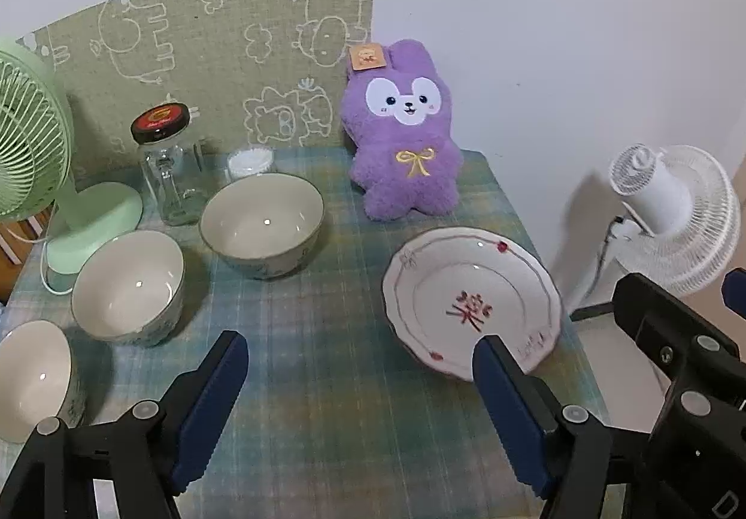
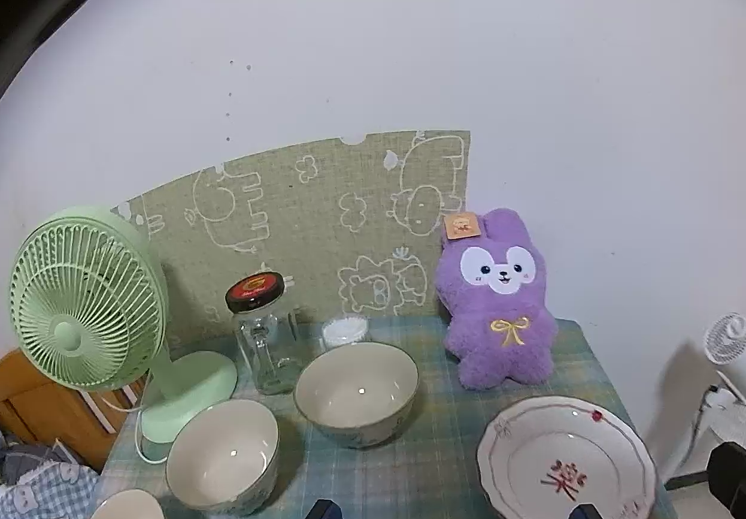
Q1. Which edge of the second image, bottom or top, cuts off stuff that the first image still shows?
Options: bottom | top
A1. bottom

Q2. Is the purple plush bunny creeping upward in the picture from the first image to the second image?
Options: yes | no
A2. no

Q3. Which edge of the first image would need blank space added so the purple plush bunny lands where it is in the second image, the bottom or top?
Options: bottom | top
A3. top

